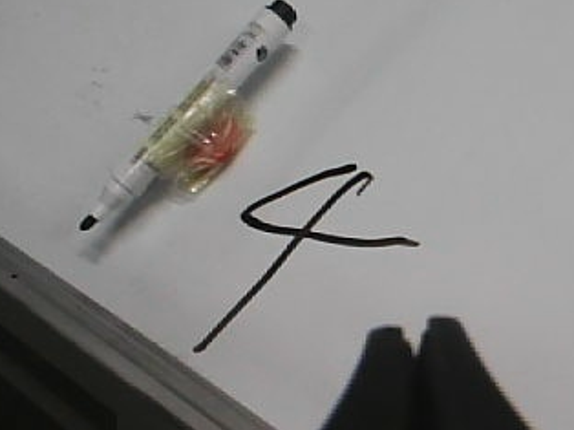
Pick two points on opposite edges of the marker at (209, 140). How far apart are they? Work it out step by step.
Real size ≈ 3.2 cm
Edge pixels: (175, 108), (229, 158)
Apparent size = √((229 − 175)² + (158 − 108)²) = 74 px
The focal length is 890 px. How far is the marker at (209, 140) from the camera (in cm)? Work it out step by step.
Distance = focal length × real size / apparent size = 890 × 3.2 / 74 = 38.5 cm
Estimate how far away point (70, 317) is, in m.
0.38
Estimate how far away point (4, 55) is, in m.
0.47
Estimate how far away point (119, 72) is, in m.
0.45
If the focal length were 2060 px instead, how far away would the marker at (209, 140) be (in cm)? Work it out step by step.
Distance = focal length × real size / apparent size = 2060 × 3.2 / 74 = 89.1 cm
